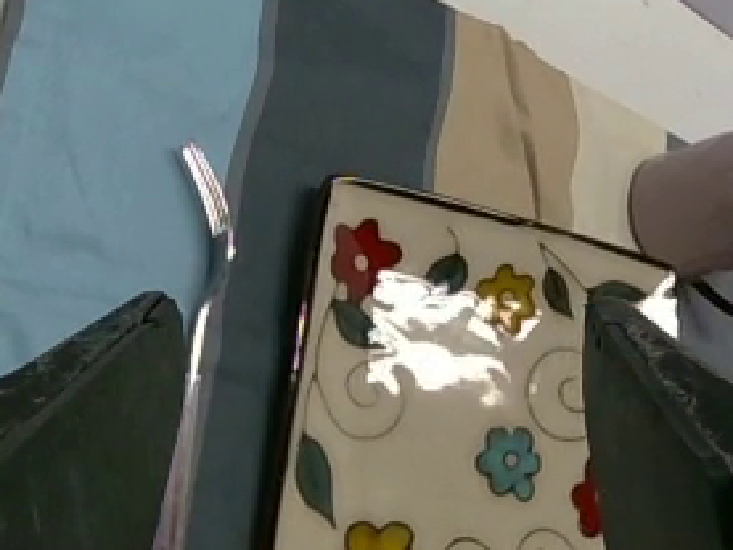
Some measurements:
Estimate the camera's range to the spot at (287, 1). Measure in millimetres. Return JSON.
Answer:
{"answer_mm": 505}
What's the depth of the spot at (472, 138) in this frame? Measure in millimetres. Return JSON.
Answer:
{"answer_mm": 569}
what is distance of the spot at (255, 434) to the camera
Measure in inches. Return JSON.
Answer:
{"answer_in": 18.2}
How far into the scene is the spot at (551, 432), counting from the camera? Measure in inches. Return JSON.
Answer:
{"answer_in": 21.3}
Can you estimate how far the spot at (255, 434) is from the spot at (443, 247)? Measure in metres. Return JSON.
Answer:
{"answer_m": 0.134}
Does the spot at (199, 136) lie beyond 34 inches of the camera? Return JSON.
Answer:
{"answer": false}
